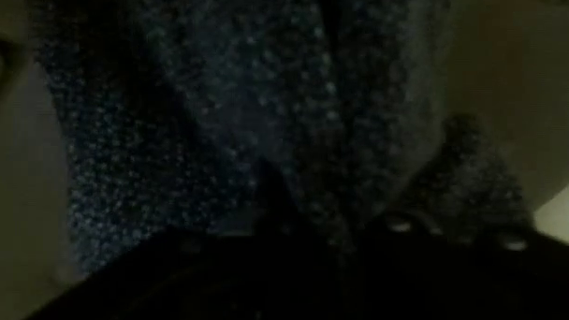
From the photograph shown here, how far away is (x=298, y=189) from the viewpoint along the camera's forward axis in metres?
0.124

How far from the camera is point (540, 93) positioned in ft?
1.605

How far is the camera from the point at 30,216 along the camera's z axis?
55.9cm

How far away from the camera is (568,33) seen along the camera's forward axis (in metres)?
0.488

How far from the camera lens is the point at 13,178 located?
56.1cm

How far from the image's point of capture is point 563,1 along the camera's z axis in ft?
1.598

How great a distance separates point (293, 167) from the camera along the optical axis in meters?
0.124

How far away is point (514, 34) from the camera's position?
1.606 feet

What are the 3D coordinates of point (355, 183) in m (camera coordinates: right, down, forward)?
(0.012, 0.004, 0.126)
